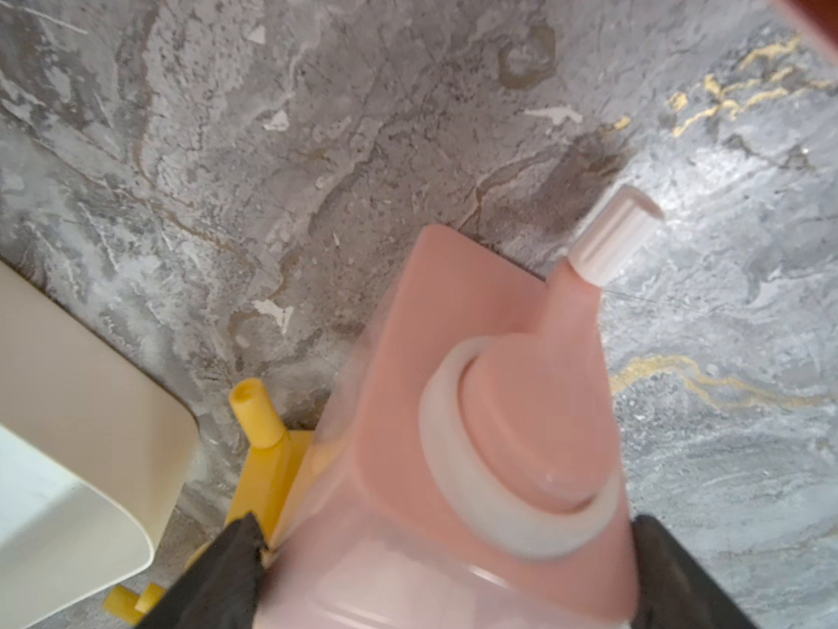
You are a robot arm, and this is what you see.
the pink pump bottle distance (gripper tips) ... 2.1 centimetres
